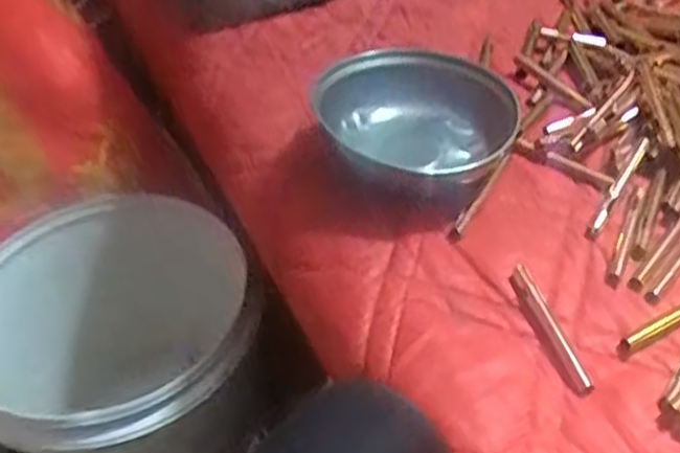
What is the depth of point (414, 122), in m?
0.506
